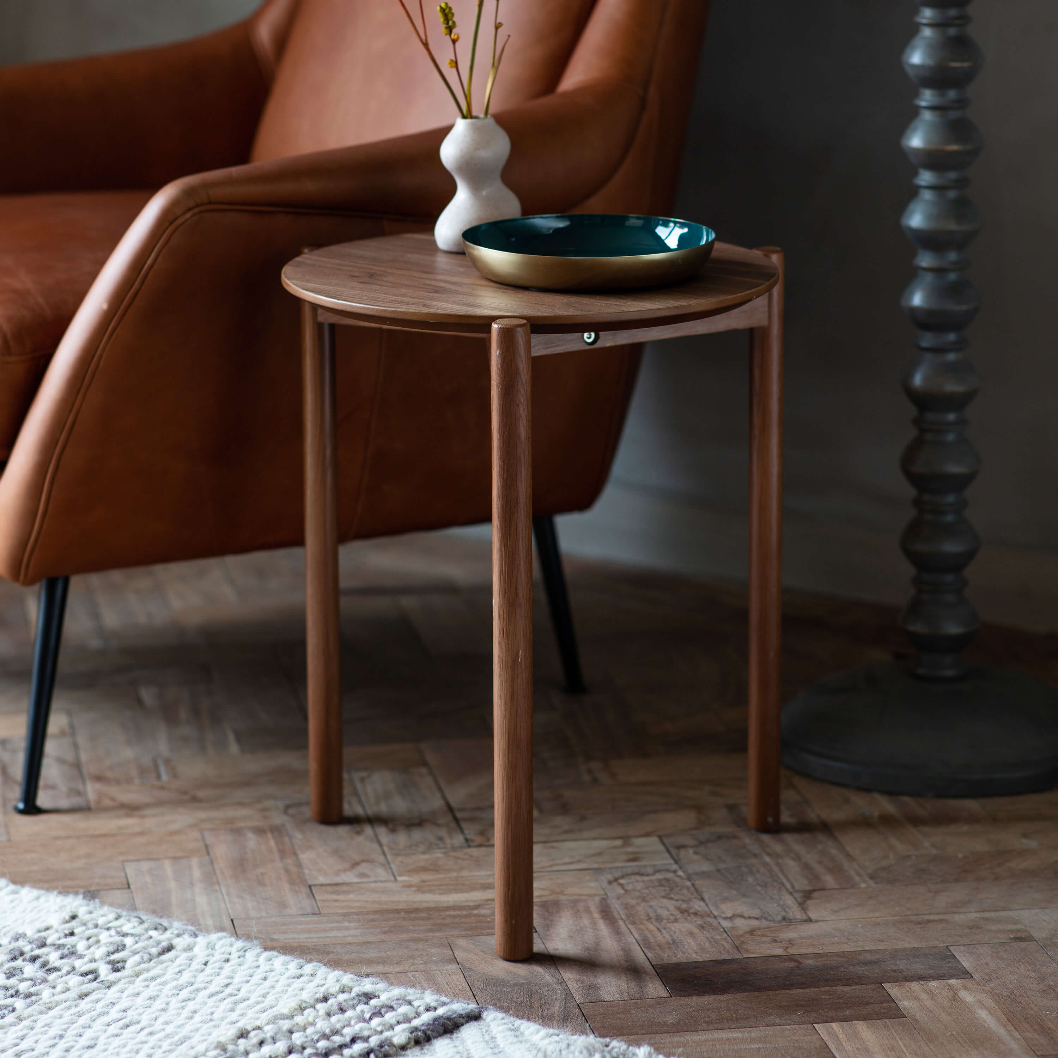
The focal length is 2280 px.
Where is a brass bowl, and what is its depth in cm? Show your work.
Position in the image: (589, 251)
Opposite edges: (467, 251), (712, 251)
Apparent size = 712 − 467 = 245 px
True size ≈ 20.5 cm
Depth = focal length × true size / apparent size = 2280 × 20.5 / 245 = 190.8 cm
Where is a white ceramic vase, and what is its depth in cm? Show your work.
Position in the image: (474, 180)
Opposite edges: (460, 253), (485, 117)
Apparent size = √((485 − 460)² + (253 − 117)²) = 138 px
True size ≈ 11.9 cm
Depth = focal length × true size / apparent size = 2280 × 11.9 / 138 = 196.6 cm
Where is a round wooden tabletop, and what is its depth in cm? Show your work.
Position in the image: (481, 301)
Opposite edges: (283, 284), (765, 292)
Apparent size = √((765 − 283)² + (292 − 284)²) = 482 px
True size ≈ 38.9 cm
Depth = focal length × true size / apparent size = 2280 × 38.9 / 482 = 184.0 cm
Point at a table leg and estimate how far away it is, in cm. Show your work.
Position in the image: (515, 632)
Opposite edges: (510, 320), (515, 954)
Apparent size = √((515 − 510)² + (954 − 320)²) = 634 px
True size ≈ 50.6 cm
Depth = focal length × true size / apparent size = 2280 × 50.6 / 634 = 182.0 cm
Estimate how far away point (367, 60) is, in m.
2.450
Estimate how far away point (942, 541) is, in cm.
225.4
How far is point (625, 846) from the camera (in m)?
2.081
